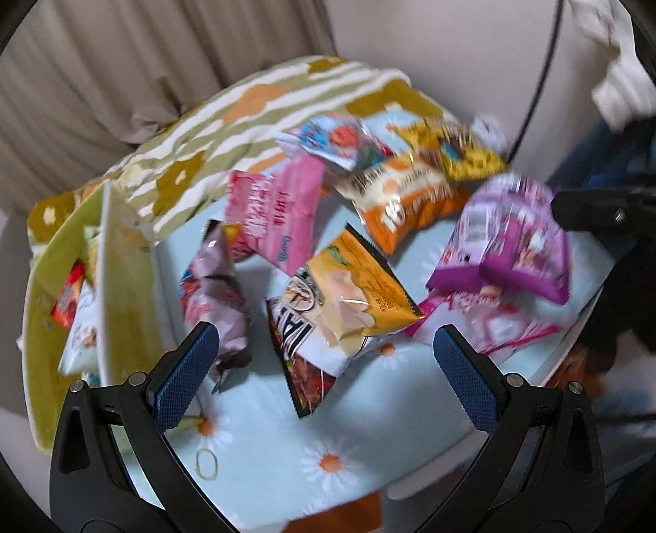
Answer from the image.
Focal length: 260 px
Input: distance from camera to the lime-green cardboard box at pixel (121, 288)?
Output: 19.7 centimetres
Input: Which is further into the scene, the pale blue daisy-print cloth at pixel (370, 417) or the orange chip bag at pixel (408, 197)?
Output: the orange chip bag
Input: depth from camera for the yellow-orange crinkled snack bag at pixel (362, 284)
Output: 16.3 centimetres
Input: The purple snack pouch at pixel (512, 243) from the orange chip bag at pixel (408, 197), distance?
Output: 10.3 centimetres
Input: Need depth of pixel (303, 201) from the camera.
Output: 23.7 centimetres
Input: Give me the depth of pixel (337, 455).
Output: 17.1 centimetres
